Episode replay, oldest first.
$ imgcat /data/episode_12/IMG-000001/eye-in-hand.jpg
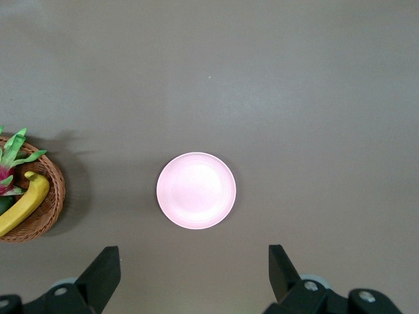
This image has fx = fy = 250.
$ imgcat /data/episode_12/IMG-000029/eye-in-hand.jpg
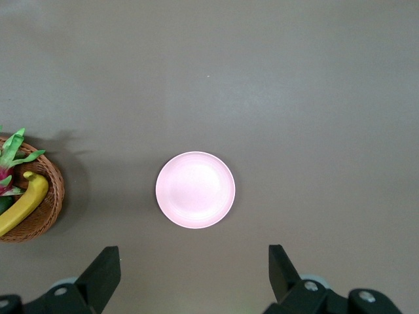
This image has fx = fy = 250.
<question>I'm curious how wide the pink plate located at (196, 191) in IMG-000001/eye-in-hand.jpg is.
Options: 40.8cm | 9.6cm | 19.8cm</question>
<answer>19.8cm</answer>
